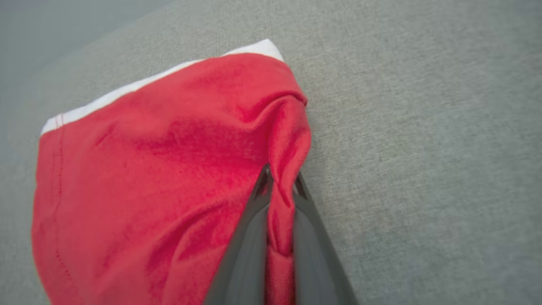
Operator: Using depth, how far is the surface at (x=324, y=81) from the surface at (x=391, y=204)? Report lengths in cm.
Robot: 8.7cm
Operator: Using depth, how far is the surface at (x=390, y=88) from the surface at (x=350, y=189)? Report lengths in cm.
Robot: 7.0cm
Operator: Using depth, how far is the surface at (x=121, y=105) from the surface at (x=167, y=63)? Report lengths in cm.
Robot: 9.0cm
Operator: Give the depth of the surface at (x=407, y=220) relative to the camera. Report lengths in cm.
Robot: 10.2cm
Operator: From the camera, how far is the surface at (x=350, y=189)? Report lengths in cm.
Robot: 11.4cm
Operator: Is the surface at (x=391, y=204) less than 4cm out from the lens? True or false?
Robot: false
